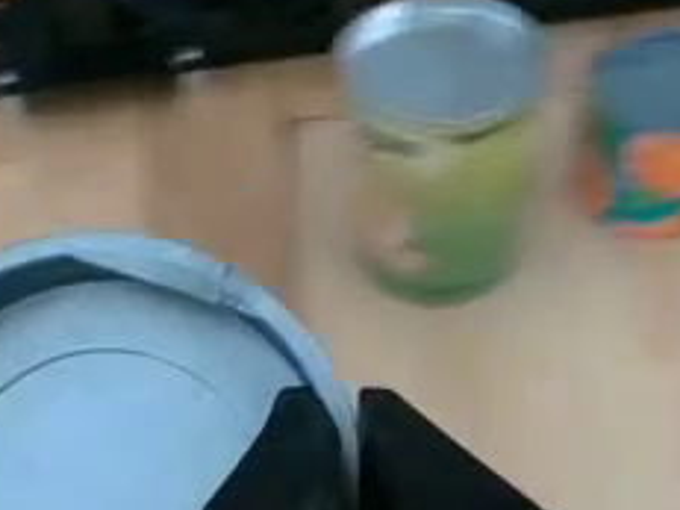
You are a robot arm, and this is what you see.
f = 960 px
1. What's the camera's distance to the can at (69,467)?
11.4 cm
2. Tell which is farther away: the spot at pixel (151,122) or the spot at pixel (663,302).
The spot at pixel (151,122)
3. Which one is more in the foreground, the spot at pixel (672,48) or the spot at pixel (275,496)?
The spot at pixel (275,496)
4. I want to know how far the spot at pixel (672,48) is from the can at (69,467).
32.6 cm
5. What is the true 3D distance from the spot at pixel (275,496) to the spot at pixel (151,122)?
47.1 cm
6. Where along the depth axis is the spot at pixel (228,396), counting from the camera?
11.6 cm
